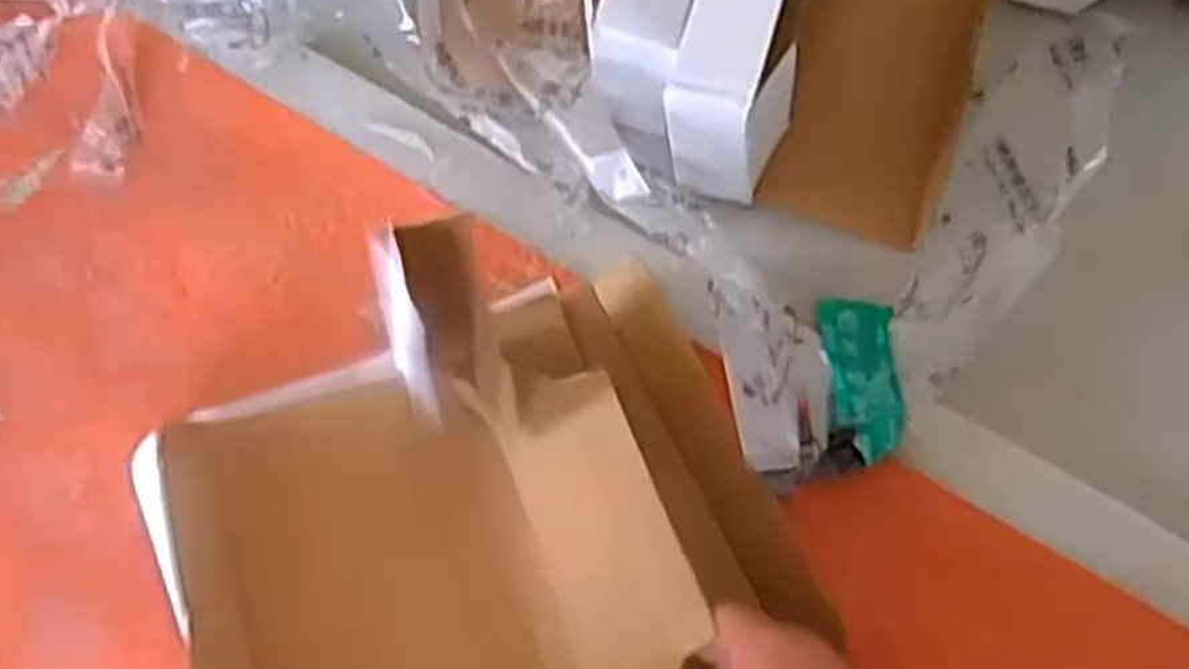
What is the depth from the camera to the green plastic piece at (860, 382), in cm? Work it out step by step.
Edge pixels: (848, 298), (870, 466)
Actual span parallel to the image plane ≈ 8.3 cm
Span in pixels = √((870 − 848)² + (466 − 298)²) = 169 px
Focal length ≈ 1060 px
Distance = focal length × actual span ÷ span in pixels = 1060 × 8.3 ÷ 169 = 52.1 cm
